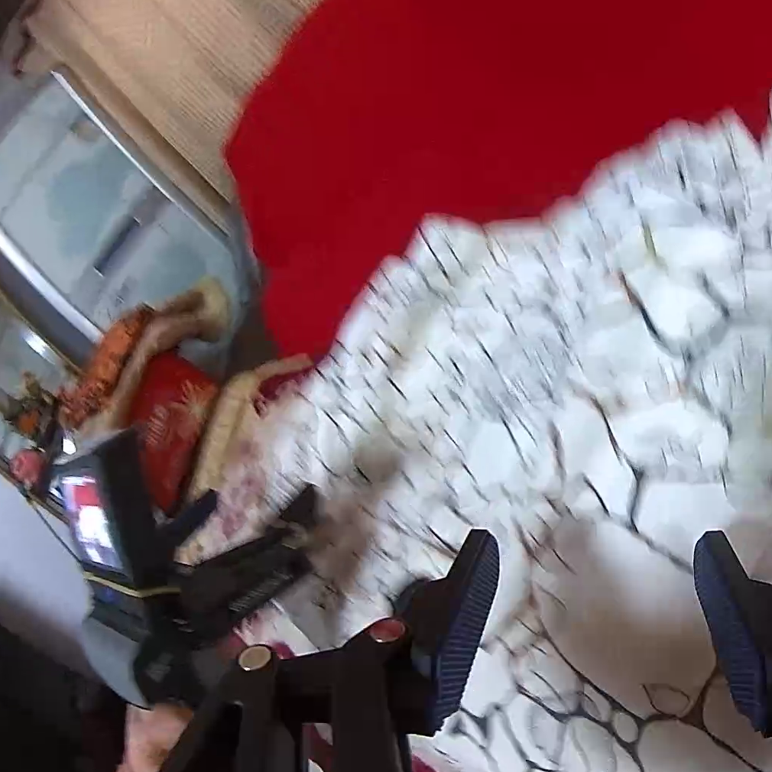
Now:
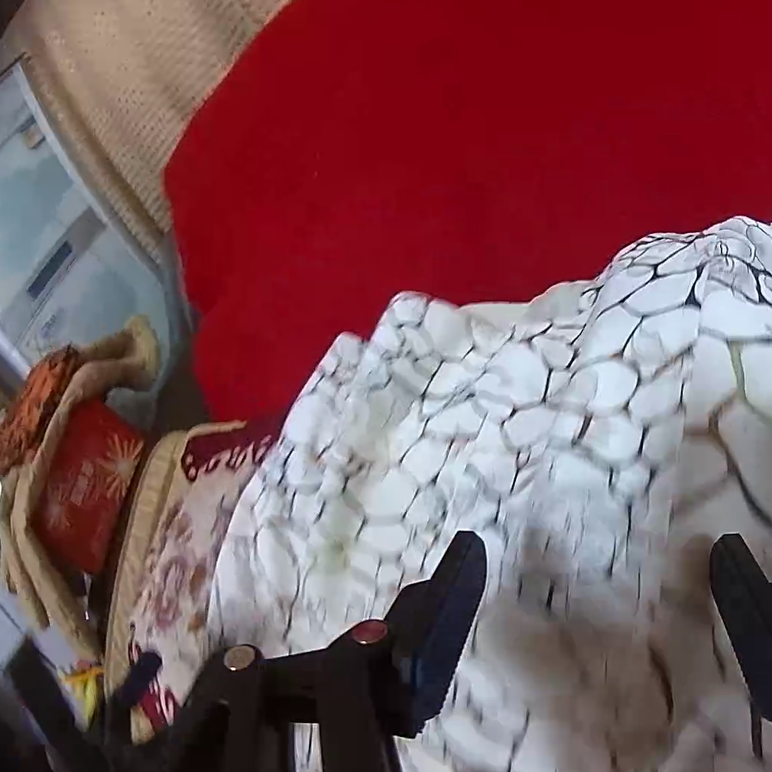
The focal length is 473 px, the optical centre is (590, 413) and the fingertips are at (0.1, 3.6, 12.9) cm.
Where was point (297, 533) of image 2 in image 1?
[349, 435]
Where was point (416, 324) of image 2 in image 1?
[440, 243]
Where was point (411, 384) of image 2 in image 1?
[443, 295]
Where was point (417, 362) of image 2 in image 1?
[443, 274]
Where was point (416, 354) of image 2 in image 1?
[441, 268]
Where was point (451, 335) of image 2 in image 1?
[474, 253]
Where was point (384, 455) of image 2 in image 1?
[417, 352]
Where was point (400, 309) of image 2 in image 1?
[431, 236]
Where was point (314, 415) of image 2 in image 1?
[366, 323]
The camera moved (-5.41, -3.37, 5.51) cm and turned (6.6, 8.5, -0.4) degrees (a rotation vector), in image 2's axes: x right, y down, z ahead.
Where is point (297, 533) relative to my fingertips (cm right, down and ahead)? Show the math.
Match in image 1: (349, 435)
Lens distortion: too large to triangulate
Estimated depth ~ 24.1 cm
Right of the camera ~ -17.9 cm
Down from the camera ~ 7.3 cm
From the fingertips = (right, down, depth) - fingertips = (-17.9, 7.3, 24.1) - (0.1, 3.6, 12.9) = (-18.0, 3.7, 11.2) cm
Between the fingers? no
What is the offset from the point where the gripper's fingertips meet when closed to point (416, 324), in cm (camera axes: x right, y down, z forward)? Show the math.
Match in image 1: (440, 243)
Lens distortion: significant, but it mostly cancels in the depth
Without the rotation = (440, 243) rotated by (-6.6, -8.5, 0.4) degrees = (366, 293)
Shift in x = 366 - 416 = -50 px
Pixels from centre = 366 - 590 = -224 px
Depth = (focal length * move right - pixels from centre * move ahead) / shift = (473 * (-5.41) - (-224) * 5.51) / (-50) = (-2558.93 - (-1234.24)) / (-50) = -1324.69 / (-50) = 26.5 cm
Right of the camera ~ -10.5 cm
Down from the camera ~ -5.4 cm
From the fingertips = (right, down, depth) - fingertips = (-10.5, -5.4, 26.5) - (0.1, 3.6, 12.9) = (-10.6, -9.0, 13.6) cm
Between the fingers? no
